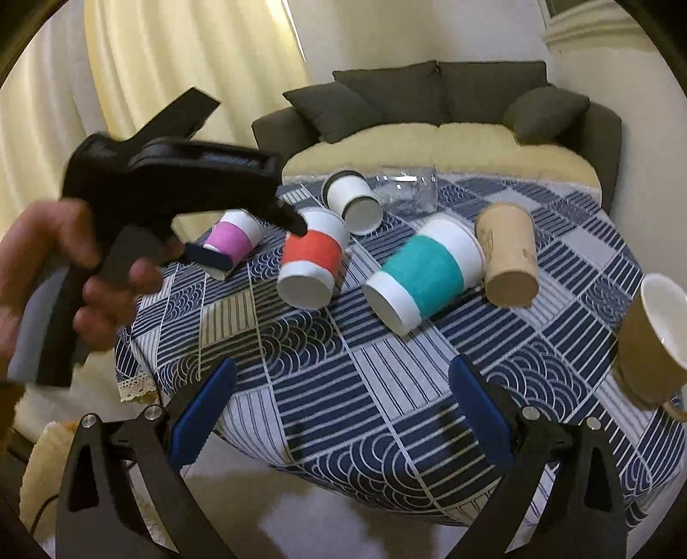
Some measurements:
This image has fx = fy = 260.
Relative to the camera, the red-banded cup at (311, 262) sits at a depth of 9.5 inches.
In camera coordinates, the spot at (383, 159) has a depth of 29.9 inches.
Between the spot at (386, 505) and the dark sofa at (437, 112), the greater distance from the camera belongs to the dark sofa at (437, 112).
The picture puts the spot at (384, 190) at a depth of 13.6 inches.
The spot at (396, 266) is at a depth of 7.9 inches.
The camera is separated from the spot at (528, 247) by 7.3 inches.
